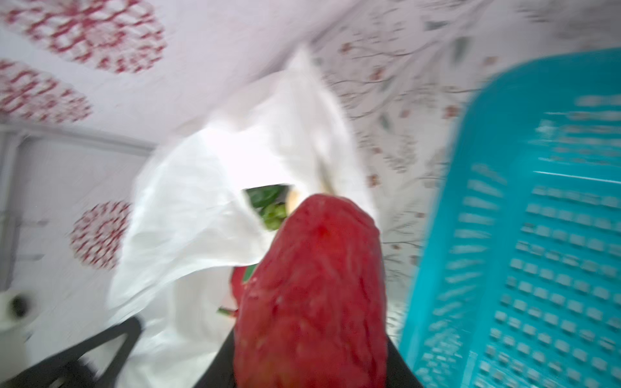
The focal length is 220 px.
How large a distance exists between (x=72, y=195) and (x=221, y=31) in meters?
0.560

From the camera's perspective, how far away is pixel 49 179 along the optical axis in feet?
1.770

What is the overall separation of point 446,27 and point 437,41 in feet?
0.046

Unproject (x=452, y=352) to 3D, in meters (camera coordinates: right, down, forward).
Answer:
(0.135, 0.140, 0.203)

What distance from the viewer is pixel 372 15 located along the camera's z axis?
308mm

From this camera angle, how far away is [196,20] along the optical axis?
354mm

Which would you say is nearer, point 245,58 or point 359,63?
point 359,63

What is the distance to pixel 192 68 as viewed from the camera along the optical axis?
0.441 meters

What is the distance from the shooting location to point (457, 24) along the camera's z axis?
236mm

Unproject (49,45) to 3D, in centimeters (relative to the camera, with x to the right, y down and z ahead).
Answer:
(-40.4, -21.4, 34.0)

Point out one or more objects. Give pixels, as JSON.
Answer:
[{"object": "strawberry", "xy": [312, 285]}]

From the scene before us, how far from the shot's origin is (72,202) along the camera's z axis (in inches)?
22.01

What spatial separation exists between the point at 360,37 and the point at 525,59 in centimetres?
19.7

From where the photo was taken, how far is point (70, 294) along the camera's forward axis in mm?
540

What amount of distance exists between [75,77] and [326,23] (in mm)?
472

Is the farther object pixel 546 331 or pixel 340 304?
pixel 546 331

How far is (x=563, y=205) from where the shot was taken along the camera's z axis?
0.172 m

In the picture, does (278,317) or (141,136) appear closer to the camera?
(278,317)
